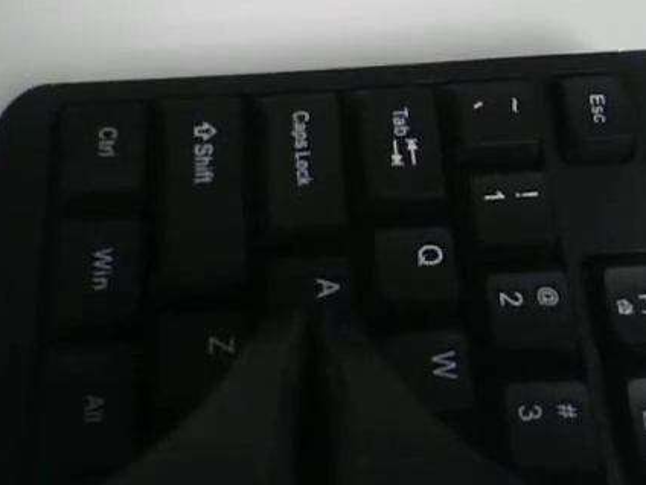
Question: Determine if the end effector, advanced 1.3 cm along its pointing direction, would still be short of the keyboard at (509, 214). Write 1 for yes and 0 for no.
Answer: 1

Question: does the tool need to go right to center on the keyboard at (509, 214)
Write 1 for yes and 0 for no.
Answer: 1

